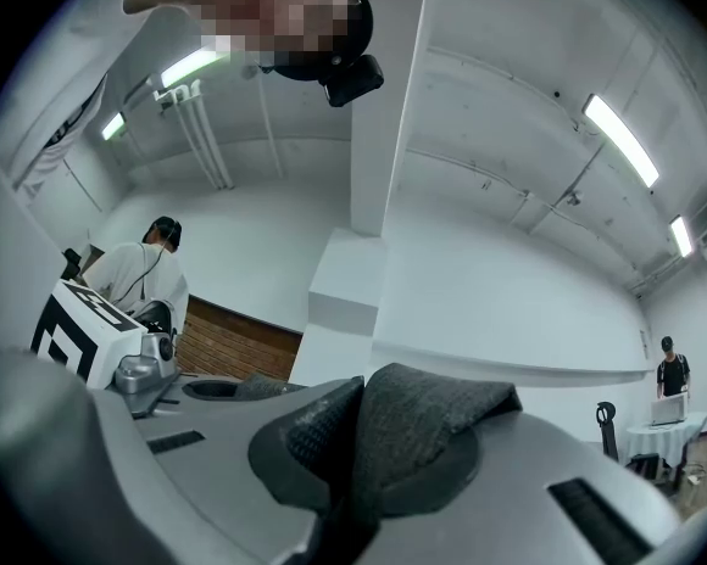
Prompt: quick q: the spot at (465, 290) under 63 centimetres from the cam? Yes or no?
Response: no

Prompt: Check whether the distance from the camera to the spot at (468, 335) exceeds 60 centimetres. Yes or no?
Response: yes

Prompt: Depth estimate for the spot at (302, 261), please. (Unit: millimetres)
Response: 1452 millimetres

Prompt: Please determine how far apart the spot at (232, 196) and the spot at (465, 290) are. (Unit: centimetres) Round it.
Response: 266 centimetres

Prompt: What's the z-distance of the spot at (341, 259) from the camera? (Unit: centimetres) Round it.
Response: 118 centimetres

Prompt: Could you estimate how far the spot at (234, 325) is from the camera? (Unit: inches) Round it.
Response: 52 inches

